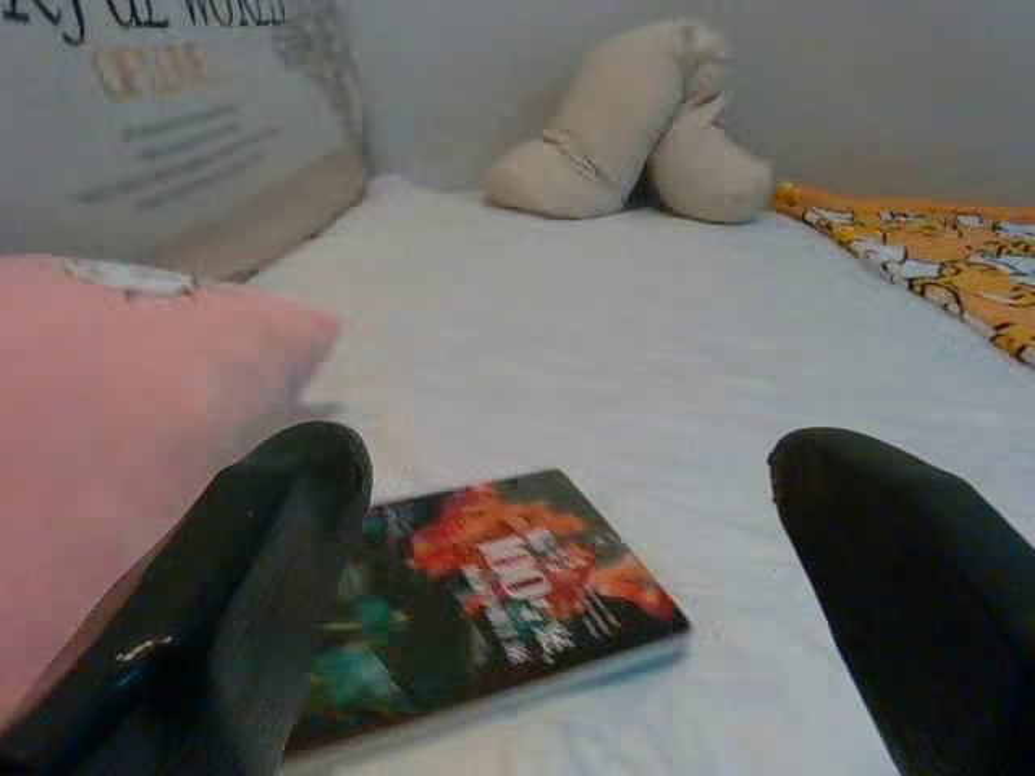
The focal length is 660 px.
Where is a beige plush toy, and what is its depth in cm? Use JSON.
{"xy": [644, 97], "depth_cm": 100.2}
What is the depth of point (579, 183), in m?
1.017
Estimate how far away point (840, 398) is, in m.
0.553
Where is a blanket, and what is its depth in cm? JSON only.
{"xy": [964, 257], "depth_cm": 93.7}
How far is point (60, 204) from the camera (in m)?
0.504
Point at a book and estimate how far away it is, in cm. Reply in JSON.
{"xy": [482, 594], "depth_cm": 31.1}
